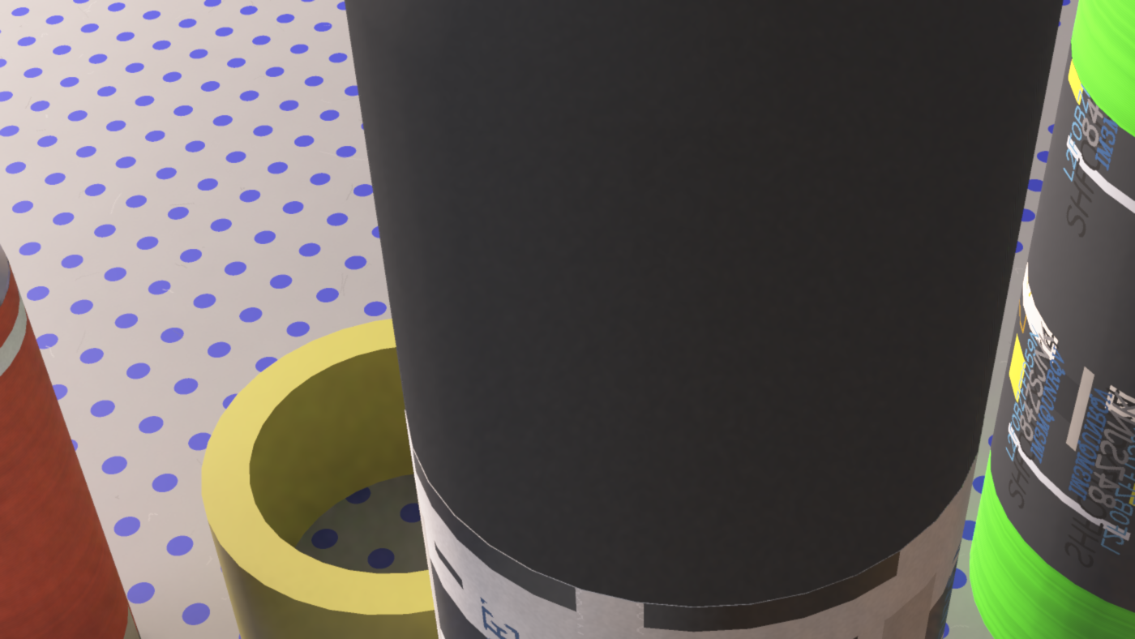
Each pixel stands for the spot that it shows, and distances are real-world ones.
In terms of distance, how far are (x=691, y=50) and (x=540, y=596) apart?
0.299ft

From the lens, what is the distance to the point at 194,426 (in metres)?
0.462

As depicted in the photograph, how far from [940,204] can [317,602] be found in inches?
8.36

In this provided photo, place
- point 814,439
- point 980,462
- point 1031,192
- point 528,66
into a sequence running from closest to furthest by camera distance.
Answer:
point 528,66 < point 814,439 < point 980,462 < point 1031,192

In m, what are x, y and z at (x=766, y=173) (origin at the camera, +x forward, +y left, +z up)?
(0.165, -0.021, 0.015)

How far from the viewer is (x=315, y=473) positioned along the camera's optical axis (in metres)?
0.424

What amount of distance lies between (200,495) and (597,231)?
0.294 metres

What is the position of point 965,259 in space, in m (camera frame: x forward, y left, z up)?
(0.188, -0.047, 0.007)

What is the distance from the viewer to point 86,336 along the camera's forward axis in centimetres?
49.3

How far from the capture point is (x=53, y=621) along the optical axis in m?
0.346

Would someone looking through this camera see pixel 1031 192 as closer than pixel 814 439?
No

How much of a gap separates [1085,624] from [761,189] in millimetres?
233

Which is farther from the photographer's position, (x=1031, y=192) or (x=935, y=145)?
(x=1031, y=192)

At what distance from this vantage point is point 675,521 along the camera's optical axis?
0.659 feet

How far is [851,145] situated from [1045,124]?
1.378 ft

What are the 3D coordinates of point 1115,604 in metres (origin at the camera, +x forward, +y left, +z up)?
(0.351, -0.121, -0.063)

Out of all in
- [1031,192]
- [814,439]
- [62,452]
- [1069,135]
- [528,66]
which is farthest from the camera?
[1031,192]

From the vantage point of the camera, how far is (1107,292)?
0.309 metres

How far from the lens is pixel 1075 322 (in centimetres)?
32.1

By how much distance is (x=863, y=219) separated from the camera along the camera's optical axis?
0.565 ft

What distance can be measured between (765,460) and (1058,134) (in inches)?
6.06

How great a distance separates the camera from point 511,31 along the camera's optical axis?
0.164m
